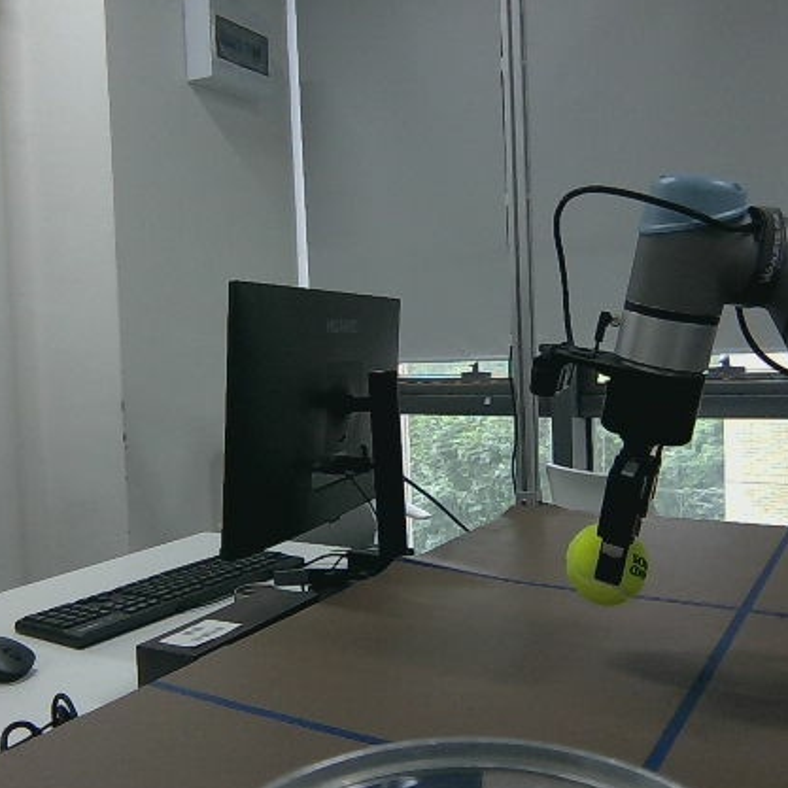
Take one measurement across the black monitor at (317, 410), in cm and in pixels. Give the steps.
Real size ≈ 31.0 cm
Edge pixels: (314, 526), (321, 292)
Apparent size = √((321 − 314)² + (526 − 292)²) = 234 px
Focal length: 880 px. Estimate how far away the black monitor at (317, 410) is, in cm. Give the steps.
Distance from the camera = focal length × real size ÷ apparent size = 880 × 31.0 ÷ 234 = 116.6 cm
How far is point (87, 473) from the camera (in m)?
2.33
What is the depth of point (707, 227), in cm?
65.3
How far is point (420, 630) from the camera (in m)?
0.83
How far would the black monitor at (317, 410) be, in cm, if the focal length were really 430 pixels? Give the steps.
Distance from the camera = focal length × real size ÷ apparent size = 430 × 31.0 ÷ 234 = 57.0 cm
